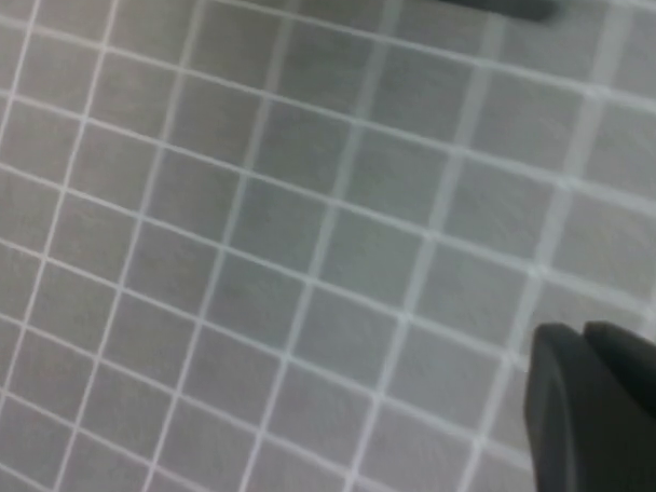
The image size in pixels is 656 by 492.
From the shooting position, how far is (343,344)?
0.311m

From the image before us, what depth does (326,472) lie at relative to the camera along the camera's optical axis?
1.026 feet

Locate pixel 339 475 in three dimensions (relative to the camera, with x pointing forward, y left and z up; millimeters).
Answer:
(311, -5, -109)

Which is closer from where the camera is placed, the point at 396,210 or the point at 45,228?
the point at 396,210

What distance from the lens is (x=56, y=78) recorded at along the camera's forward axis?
356mm

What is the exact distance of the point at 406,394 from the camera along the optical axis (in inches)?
11.91

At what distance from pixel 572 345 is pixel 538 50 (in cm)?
22.4

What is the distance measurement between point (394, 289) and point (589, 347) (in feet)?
0.685

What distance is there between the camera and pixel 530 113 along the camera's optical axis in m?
0.289

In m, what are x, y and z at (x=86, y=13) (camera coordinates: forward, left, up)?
(0.351, 0.128, 0.124)

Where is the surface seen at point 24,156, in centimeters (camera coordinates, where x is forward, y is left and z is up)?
(36.1, 16.7, 4.9)

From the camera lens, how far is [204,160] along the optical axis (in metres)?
0.332

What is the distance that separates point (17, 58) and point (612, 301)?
0.329 meters

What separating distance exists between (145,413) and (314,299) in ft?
0.362

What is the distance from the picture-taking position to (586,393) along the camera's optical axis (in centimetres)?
7.5

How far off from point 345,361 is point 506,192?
10.8 cm

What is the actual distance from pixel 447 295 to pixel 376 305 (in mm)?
34

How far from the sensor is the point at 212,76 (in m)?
0.331

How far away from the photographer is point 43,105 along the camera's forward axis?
1.174 ft

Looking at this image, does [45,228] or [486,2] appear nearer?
[486,2]
